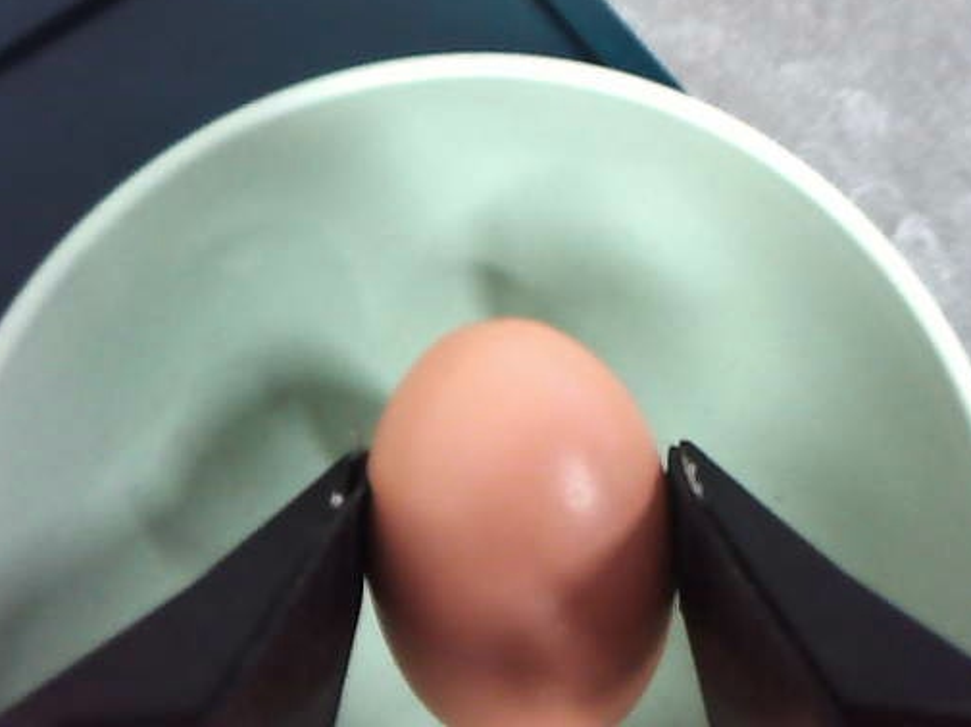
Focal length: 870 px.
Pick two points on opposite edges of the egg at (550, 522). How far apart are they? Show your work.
Real size: about 3.7 cm
Edge pixels: (372, 526), (669, 520)
Size in pixels = sqrt((669 - 372)^2 + (526 - 520)^2) = 297 px
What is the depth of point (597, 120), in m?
0.125
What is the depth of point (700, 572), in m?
0.104
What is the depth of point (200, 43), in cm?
18.0
